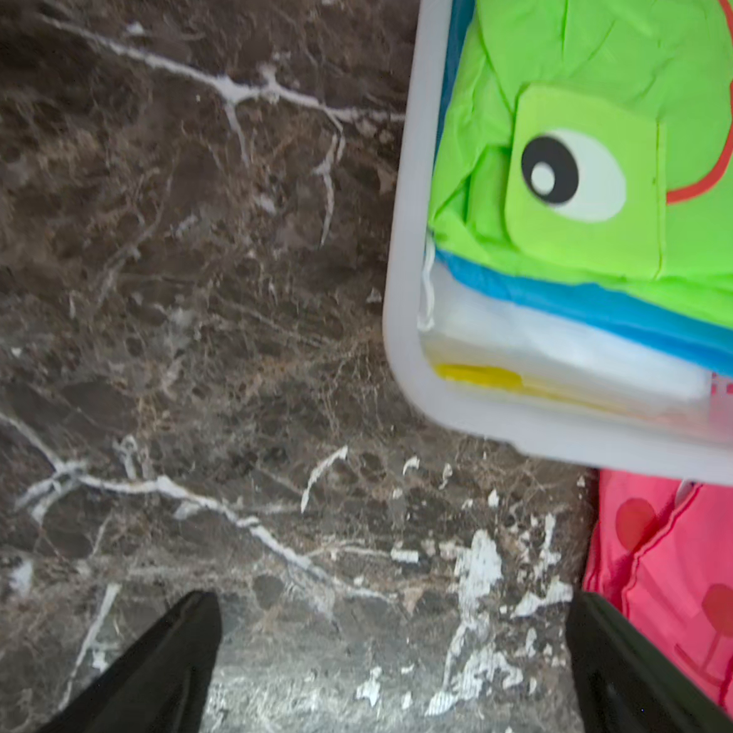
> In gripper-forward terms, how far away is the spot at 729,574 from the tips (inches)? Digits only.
5.7
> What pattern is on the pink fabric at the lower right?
Red dots
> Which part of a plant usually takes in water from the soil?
The roots
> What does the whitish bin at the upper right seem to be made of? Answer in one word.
Plastic
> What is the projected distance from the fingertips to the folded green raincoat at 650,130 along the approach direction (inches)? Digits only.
6.2
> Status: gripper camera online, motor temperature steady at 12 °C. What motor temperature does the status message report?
12 °C
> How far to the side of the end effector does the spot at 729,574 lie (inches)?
right 9.4
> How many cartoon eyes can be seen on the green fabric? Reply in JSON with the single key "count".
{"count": 1}
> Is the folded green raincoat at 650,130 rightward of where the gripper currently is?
yes
